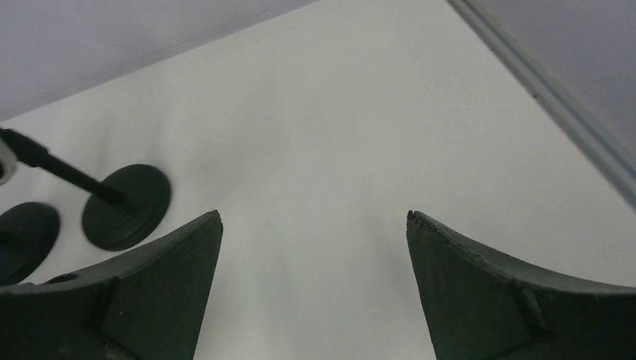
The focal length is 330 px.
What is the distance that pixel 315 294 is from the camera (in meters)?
0.286

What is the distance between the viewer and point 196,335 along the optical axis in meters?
0.120

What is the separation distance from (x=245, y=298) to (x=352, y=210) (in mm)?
131

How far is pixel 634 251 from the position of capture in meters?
0.245

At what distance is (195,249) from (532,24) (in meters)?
0.459

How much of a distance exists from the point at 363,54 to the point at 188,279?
15.53 inches

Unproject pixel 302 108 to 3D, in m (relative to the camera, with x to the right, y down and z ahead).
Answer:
(-0.017, -0.091, 0.408)

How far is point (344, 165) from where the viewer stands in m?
0.349

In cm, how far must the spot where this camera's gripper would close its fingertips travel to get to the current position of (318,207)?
18.1

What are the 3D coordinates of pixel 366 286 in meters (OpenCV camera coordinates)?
(0.043, 0.091, 0.279)

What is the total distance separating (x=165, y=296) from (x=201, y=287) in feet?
0.097

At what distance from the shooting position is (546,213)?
274 mm

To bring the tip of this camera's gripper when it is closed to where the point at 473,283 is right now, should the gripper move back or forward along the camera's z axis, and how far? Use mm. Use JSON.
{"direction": "back", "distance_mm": 63}

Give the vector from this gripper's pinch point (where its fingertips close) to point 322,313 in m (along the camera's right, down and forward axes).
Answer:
(0.007, 0.096, 0.127)

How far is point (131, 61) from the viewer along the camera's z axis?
21.26 inches

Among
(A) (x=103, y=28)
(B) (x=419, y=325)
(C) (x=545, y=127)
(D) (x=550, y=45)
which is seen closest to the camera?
(B) (x=419, y=325)

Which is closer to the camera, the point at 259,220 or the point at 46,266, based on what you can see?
the point at 259,220

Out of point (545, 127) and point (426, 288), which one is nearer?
point (426, 288)

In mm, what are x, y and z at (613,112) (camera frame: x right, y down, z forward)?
(298, -68, 323)

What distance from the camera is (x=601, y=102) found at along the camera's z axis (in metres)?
0.332

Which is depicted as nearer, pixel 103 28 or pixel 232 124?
pixel 232 124

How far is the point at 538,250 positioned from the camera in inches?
10.29

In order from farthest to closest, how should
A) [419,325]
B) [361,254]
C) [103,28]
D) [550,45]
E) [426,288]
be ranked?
[103,28]
[550,45]
[361,254]
[419,325]
[426,288]

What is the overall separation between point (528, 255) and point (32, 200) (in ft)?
1.948

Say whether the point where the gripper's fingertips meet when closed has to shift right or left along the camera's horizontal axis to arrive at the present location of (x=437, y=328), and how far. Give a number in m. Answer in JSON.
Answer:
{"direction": "right", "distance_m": 0.044}

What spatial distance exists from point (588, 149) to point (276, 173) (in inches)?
12.27

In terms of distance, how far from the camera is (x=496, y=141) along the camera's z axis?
32.0 cm
